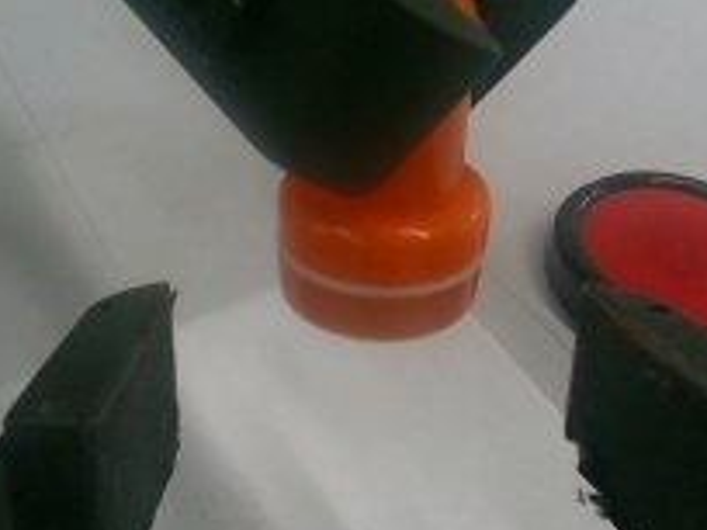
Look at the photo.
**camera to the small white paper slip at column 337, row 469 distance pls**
16.4 cm.

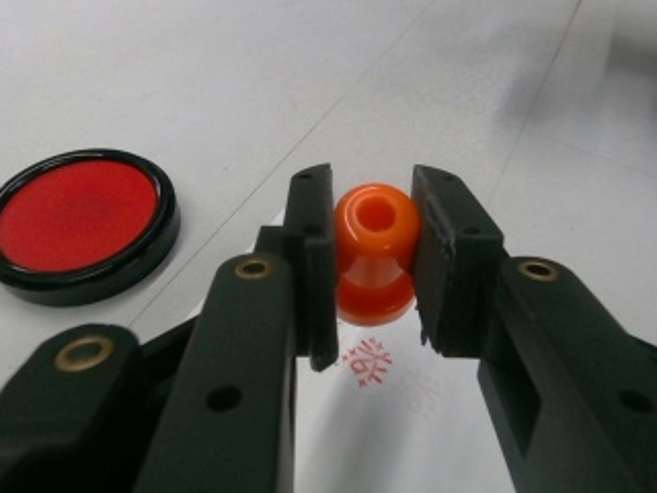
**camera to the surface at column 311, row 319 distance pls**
8.1 cm.

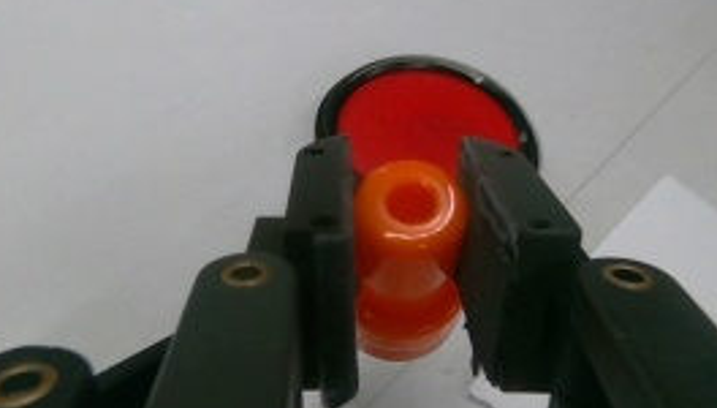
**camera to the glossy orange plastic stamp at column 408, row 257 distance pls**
9.9 cm.

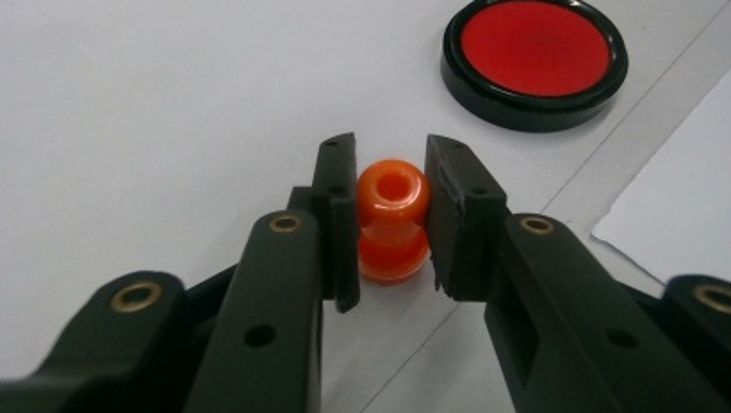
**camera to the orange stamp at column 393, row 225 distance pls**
9.8 cm.

